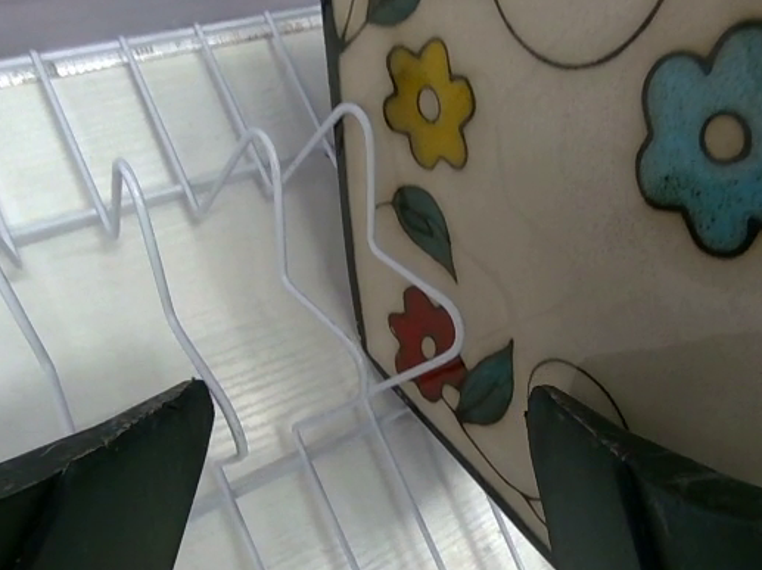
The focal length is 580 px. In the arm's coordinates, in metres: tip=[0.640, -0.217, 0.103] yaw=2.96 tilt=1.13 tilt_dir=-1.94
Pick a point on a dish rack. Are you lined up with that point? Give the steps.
Dish rack: at (344, 554)
Spot straight below the gripper: (298, 417)
Gap right in the picture ≈ 0.020 m
Gap up in the picture ≈ -0.051 m
Picture right, in the arm's axes = (cos(yaw), sin(yaw)) = (cos(2.96), sin(2.96)) = (-0.984, 0.181)
Picture up, in the arm's axes = (-sin(yaw), cos(yaw)) = (-0.181, -0.984)
Move = gap right * picture right + gap up * picture up = 0.020 * (-0.984, 0.181) + (-0.051) * (-0.181, -0.984) = (-0.010, 0.054) m
Goal = tip + move = (0.640, -0.217) + (-0.010, 0.054) = (0.630, -0.163) m
Distance to move = sqrt((-0.010)^2 + 0.054^2) = 0.055 m
Lined up (within 0.02 m)? 0.055 >= 0.02, so no
